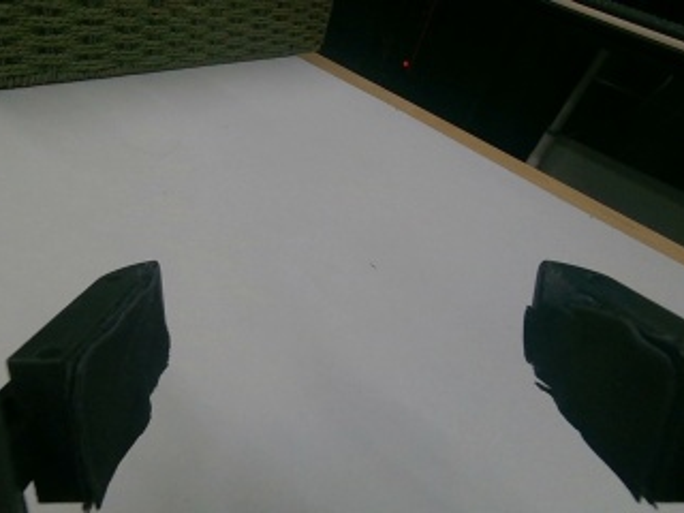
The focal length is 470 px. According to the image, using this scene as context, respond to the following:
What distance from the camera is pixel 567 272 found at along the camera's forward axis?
8.8cm

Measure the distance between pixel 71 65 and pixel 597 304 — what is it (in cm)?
35.1

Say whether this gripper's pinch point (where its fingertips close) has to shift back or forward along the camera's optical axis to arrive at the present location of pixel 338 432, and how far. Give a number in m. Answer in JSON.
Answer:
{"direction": "forward", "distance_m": 0.062}

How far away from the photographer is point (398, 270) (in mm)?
264

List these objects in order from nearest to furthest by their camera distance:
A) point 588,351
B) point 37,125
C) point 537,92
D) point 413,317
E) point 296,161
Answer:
point 588,351 < point 413,317 < point 37,125 < point 296,161 < point 537,92

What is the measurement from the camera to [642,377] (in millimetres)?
70

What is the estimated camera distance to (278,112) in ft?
1.241

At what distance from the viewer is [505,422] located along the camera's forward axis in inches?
8.08

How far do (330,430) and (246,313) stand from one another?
0.205 ft

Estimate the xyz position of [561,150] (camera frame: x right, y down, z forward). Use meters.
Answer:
(0.749, -0.365, 1.658)

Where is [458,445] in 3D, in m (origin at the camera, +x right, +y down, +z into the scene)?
(0.046, 0.075, 0.188)

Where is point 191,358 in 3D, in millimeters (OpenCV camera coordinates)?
(-59, 40, 178)

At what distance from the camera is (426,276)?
267 millimetres

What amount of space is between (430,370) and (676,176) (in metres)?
1.678

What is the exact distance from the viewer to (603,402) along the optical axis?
0.077 metres

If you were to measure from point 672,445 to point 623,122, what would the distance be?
5.826 feet

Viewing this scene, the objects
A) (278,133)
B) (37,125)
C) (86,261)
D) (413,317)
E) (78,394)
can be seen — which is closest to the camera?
(78,394)

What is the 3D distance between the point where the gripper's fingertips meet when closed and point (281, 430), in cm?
8.2

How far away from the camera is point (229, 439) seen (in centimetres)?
15.8

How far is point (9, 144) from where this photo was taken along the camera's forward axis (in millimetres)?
240

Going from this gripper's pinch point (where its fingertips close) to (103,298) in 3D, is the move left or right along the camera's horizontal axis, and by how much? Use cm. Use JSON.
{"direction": "left", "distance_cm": 4.0}

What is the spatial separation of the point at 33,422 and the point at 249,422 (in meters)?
0.113

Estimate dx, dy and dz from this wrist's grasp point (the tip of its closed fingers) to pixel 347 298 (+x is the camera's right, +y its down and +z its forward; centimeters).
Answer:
(0.2, 1.4, 12.0)

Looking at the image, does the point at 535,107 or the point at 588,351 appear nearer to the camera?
the point at 588,351

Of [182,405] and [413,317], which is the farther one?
[413,317]

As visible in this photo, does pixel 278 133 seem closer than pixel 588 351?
No
